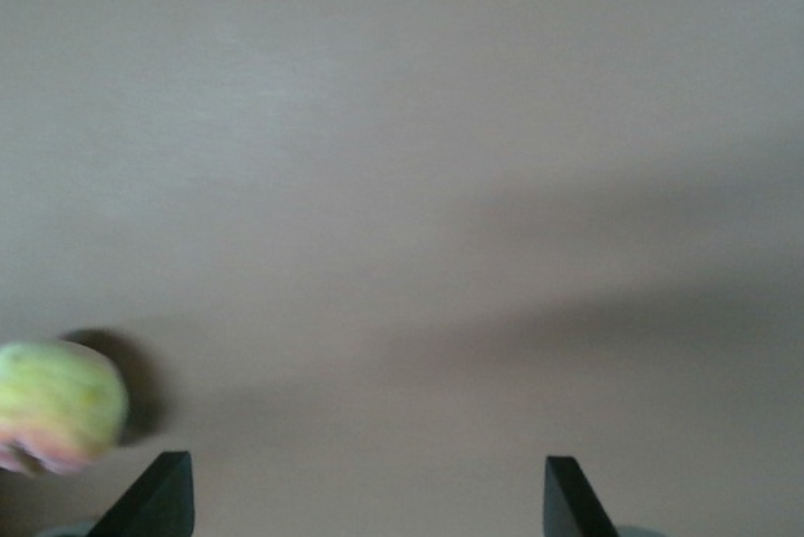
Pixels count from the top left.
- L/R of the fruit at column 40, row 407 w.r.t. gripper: left
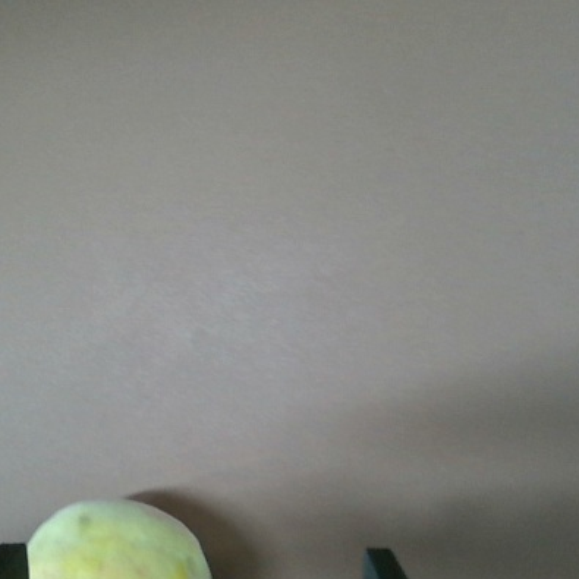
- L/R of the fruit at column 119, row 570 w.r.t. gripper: left
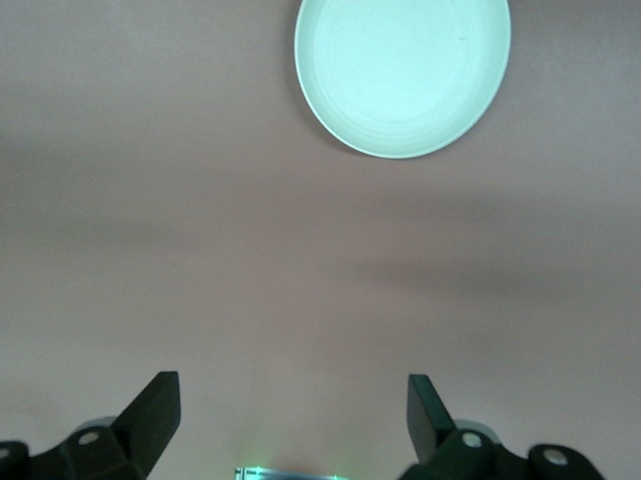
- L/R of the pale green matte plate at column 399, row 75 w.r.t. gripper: right
